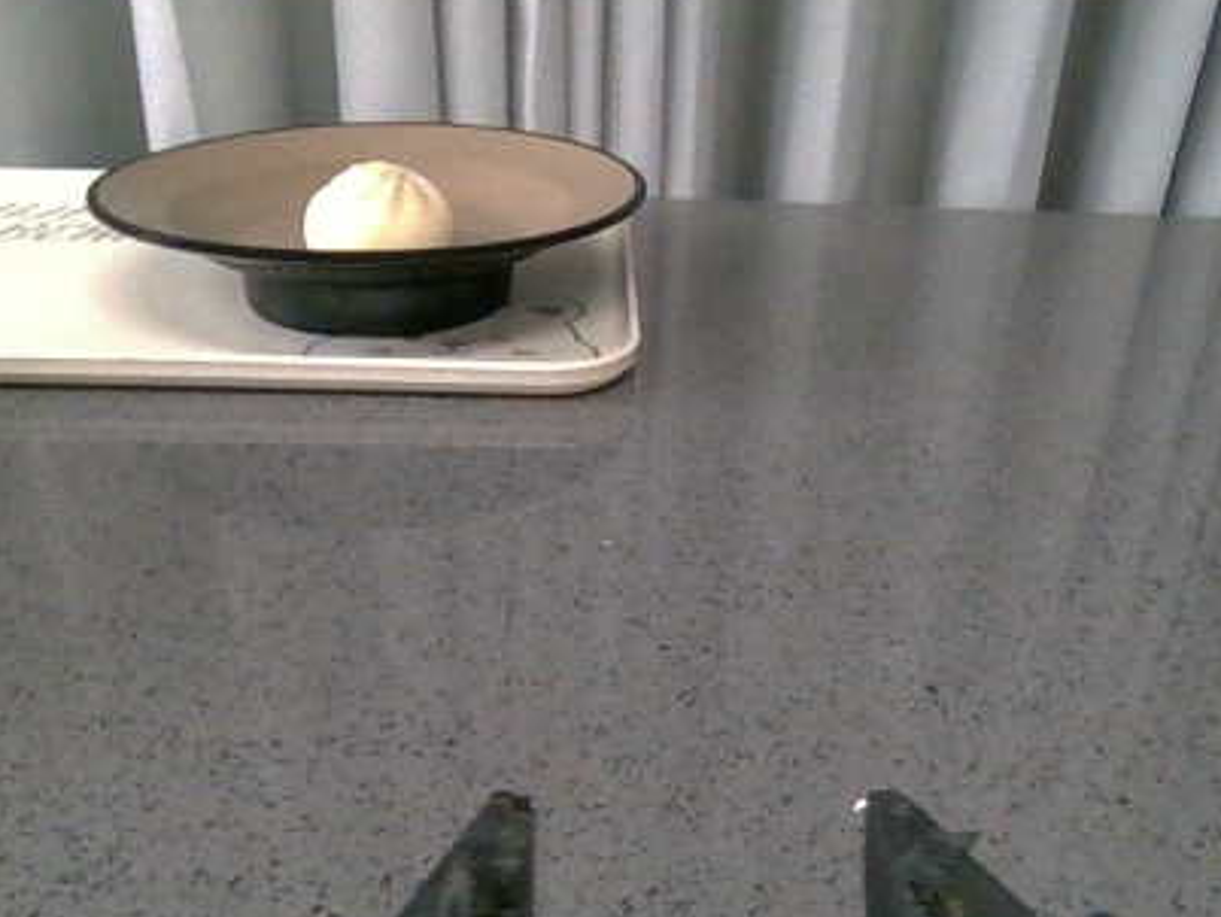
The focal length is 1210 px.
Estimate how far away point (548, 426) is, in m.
0.418
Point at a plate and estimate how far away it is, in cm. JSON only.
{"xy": [226, 198], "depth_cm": 54.1}
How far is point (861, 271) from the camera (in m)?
0.585
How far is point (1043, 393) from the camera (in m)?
0.455
